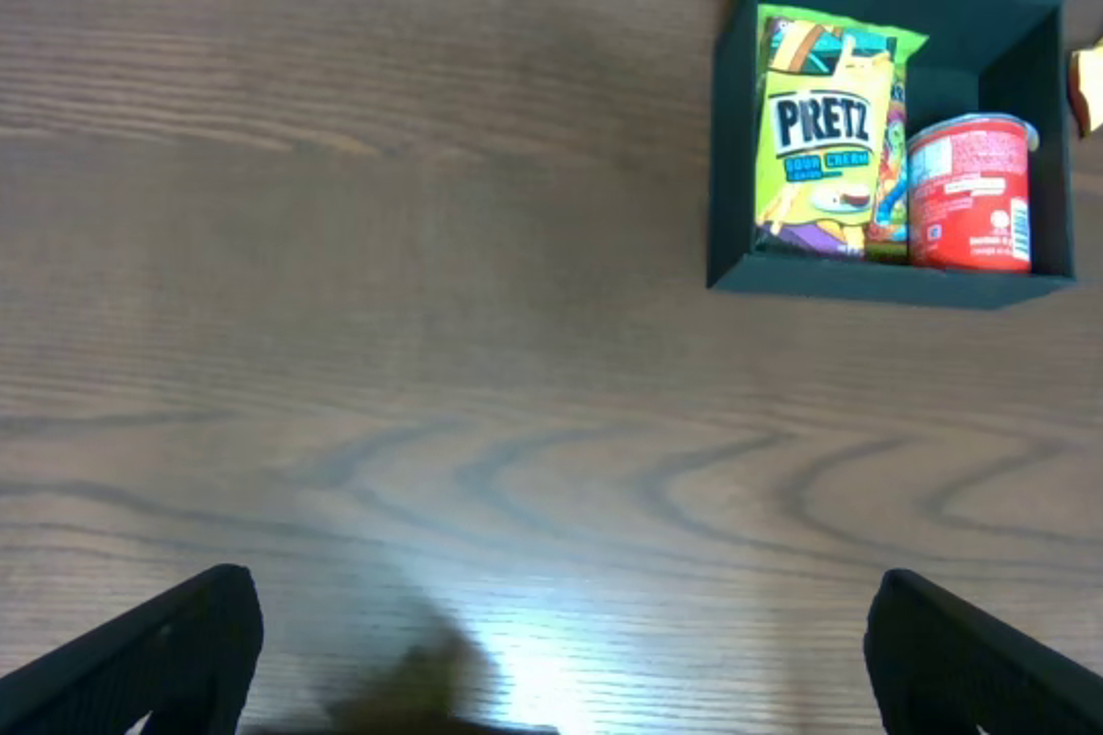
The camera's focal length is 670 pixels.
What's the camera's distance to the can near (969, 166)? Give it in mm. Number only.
403
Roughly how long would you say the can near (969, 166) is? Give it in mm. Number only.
96
